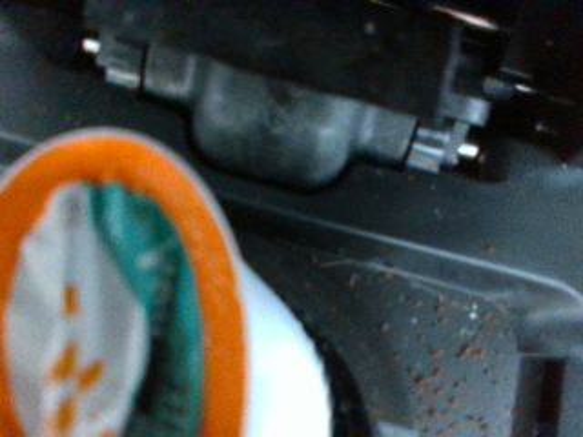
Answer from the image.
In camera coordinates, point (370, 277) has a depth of 8 centimeters.
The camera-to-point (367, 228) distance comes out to 8 centimeters.
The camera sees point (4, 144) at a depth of 8 centimeters.
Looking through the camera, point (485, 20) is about 9 centimeters away.
